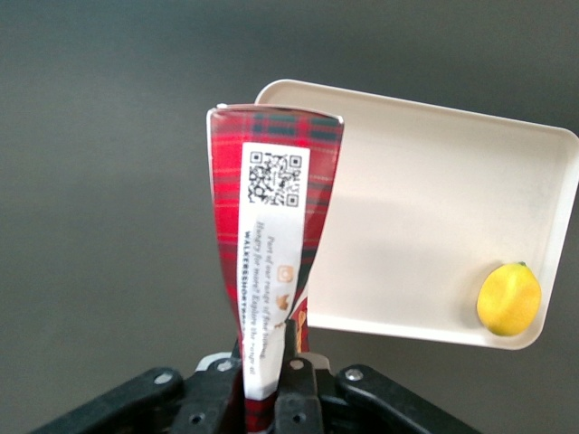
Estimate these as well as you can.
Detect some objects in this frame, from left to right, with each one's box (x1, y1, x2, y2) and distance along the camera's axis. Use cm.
white plastic tray: [256, 80, 579, 349]; 40.6 cm
yellow lemon: [477, 262, 541, 336]; 38.4 cm

